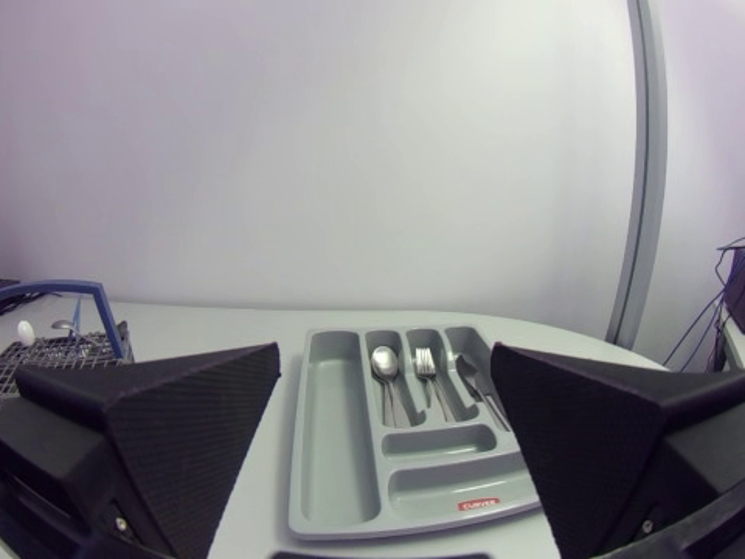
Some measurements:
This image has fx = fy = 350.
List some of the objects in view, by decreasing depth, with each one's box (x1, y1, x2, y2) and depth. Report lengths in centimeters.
1. metal fork: [414, 348, 456, 422]; 53.4 cm
2. metal spoon: [371, 346, 402, 427]; 53.2 cm
3. gray cutlery tray: [289, 326, 539, 540]; 33.0 cm

